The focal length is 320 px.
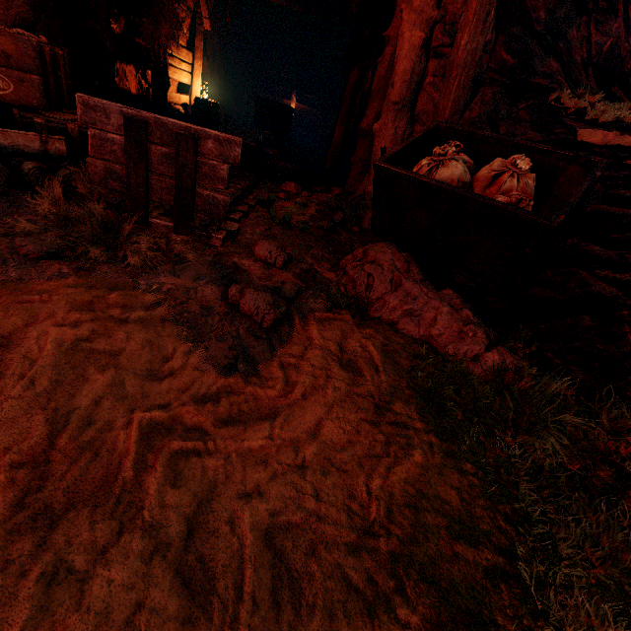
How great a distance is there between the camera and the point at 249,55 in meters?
15.1

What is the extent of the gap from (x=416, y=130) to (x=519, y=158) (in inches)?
81.7

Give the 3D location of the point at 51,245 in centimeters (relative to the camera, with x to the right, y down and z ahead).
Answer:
(-187, -50, 224)

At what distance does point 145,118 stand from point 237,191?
1677 millimetres

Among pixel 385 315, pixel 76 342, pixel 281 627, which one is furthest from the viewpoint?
pixel 385 315

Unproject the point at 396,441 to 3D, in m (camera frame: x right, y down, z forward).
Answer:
(0.46, 0.71, 1.79)

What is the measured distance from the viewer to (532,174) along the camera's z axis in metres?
2.60

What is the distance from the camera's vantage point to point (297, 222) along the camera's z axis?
3957mm

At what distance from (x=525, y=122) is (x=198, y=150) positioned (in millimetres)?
4441

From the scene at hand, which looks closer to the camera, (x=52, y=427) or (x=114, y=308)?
(x=52, y=427)

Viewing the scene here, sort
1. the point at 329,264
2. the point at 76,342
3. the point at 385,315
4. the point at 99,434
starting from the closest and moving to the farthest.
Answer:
1. the point at 99,434
2. the point at 76,342
3. the point at 385,315
4. the point at 329,264

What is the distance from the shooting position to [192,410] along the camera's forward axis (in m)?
1.73

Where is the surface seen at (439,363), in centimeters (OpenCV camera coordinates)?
(93, 36, 237)

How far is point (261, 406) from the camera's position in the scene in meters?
1.92

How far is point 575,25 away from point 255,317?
6.82 m

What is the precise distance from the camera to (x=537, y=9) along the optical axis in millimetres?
4676

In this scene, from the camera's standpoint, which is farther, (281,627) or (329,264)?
(329,264)

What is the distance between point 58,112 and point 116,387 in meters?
3.65

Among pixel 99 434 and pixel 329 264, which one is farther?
pixel 329 264

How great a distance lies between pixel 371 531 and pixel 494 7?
14.2 ft

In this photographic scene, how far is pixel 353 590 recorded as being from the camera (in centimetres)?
129

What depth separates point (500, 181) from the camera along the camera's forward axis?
8.66 feet

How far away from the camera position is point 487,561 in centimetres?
141
